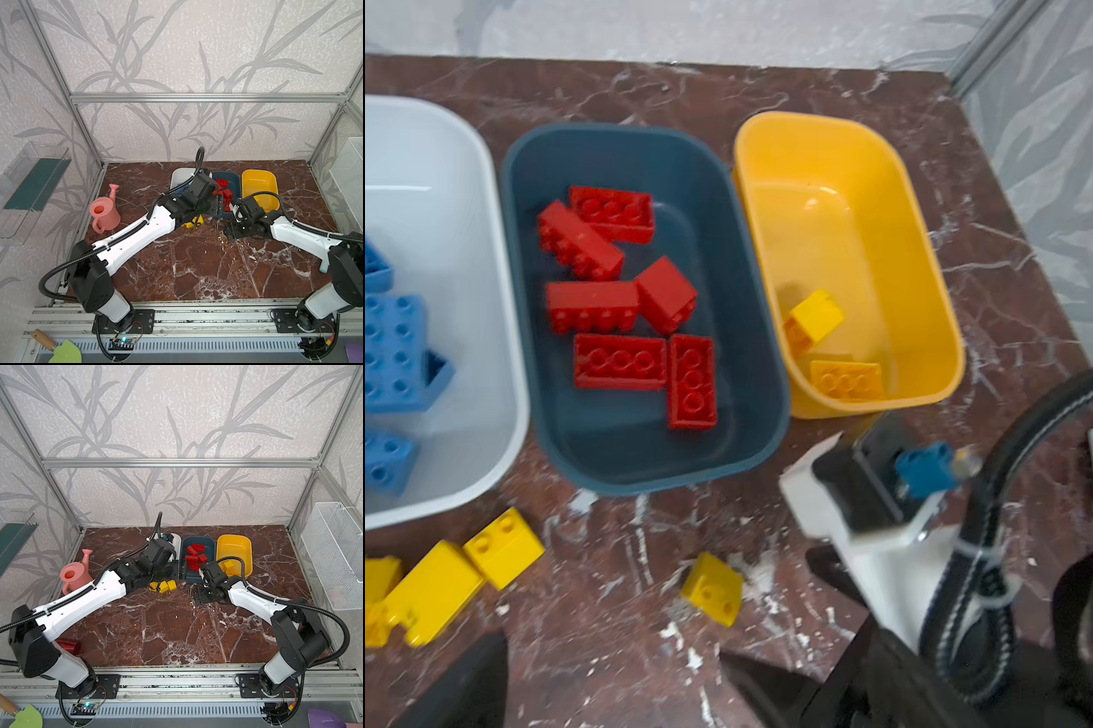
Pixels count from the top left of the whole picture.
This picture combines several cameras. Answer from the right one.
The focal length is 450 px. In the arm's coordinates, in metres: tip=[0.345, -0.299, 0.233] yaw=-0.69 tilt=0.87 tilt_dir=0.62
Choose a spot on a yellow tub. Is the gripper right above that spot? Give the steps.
Yellow tub: pixel (943, 294)
Where the gripper would land: (586, 609)
Gap right in the picture ≈ 0.267 m
Gap up in the picture ≈ 0.223 m
Picture right, in the arm's axes = (cos(yaw), sin(yaw)) = (cos(-0.69), sin(-0.69)) = (0.771, -0.637)
Picture up, in the arm's axes = (-sin(yaw), cos(yaw)) = (0.637, 0.771)
Move = gap right × picture right + gap up × picture up = 0.267 × (0.771, -0.637) + 0.223 × (0.637, 0.771) = (0.348, 0.002) m
New position = tip + move = (0.345, -0.299) + (0.348, 0.002) = (0.693, -0.297) m
Length of the move = √(0.348² + 0.002²) = 0.348 m
Lined up (within 0.02 m)? 0.348 ≥ 0.02, so no
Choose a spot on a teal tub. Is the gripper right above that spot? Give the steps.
Teal tub: pixel (650, 485)
Where the gripper would land: (586, 609)
Gap right in the picture ≈ 0.026 m
Gap up in the picture ≈ 0.063 m
Picture right, in the arm's axes = (cos(yaw), sin(yaw)) = (cos(-0.69), sin(-0.69)) = (0.771, -0.637)
Picture up, in the arm's axes = (-sin(yaw), cos(yaw)) = (0.637, 0.771)
Move = gap right × picture right + gap up × picture up = 0.026 × (0.771, -0.637) + 0.063 × (0.637, 0.771) = (0.060, 0.032) m
New position = tip + move = (0.345, -0.299) + (0.060, 0.032) = (0.405, -0.267) m
Length of the move = √(0.060² + 0.032²) = 0.068 m
Lined up (within 0.02 m)? 0.068 ≥ 0.02, so no
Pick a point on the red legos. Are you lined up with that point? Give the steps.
Red legos: pixel (620, 360)
Where the gripper would land: (586, 609)
Gap right in the picture ≈ 0.011 m
Gap up in the picture ≈ 0.154 m
Picture right, in the arm's axes = (cos(yaw), sin(yaw)) = (cos(-0.69), sin(-0.69)) = (0.771, -0.637)
Picture up, in the arm's axes = (-sin(yaw), cos(yaw)) = (0.637, 0.771)
Move = gap right × picture right + gap up × picture up = 0.011 × (0.771, -0.637) + 0.154 × (0.637, 0.771) = (0.107, 0.112) m
New position = tip + move = (0.345, -0.299) + (0.107, 0.112) = (0.452, -0.187) m
Length of the move = √(0.107² + 0.112²) = 0.155 m
Lined up (within 0.02 m)? 0.155 ≥ 0.02, so no
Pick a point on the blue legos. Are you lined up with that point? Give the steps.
Blue legos: pixel (389, 351)
Where the gripper would land: (586, 609)
Gap right in the picture ≈ -0.125 m
Gap up in the picture ≈ 0.131 m
Picture right, in the arm's axes = (cos(yaw), sin(yaw)) = (cos(-0.69), sin(-0.69)) = (0.771, -0.637)
Picture up, in the arm's axes = (-sin(yaw), cos(yaw)) = (0.637, 0.771)
Move = gap right × picture right + gap up × picture up = -0.125 × (0.771, -0.637) + 0.131 × (0.637, 0.771) = (-0.013, 0.181) m
New position = tip + move = (0.345, -0.299) + (-0.013, 0.181) = (0.332, -0.118) m
Length of the move = √((-0.013)² + 0.181²) = 0.181 m
Lined up (within 0.02 m)? 0.181 ≥ 0.02, so no
